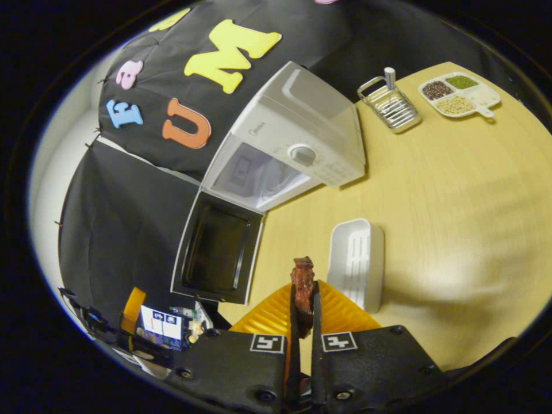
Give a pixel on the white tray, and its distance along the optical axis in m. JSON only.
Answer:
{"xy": [356, 261], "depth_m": 0.236}

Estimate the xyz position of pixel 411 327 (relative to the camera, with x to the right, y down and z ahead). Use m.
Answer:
(0.158, 0.167, 0.127)

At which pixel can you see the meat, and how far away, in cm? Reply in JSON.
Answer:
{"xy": [303, 284], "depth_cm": 12.3}

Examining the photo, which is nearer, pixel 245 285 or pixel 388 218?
pixel 388 218

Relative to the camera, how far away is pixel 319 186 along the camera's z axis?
0.417m

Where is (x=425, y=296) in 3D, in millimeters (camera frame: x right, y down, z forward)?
(172, 122, 136)

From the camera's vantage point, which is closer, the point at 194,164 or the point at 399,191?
the point at 399,191

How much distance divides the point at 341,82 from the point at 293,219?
20.92 inches

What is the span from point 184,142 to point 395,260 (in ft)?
3.531

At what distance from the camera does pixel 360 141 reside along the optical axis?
0.294 meters

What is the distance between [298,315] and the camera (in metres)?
0.099

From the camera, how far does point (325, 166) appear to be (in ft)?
0.934

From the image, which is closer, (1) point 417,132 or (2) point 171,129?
(1) point 417,132

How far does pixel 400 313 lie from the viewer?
15.2cm

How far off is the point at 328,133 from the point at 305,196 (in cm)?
22.8

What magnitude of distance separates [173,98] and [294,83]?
2.276ft

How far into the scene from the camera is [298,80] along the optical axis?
257 mm

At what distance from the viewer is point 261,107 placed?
0.670 feet

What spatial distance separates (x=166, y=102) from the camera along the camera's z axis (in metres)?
0.612
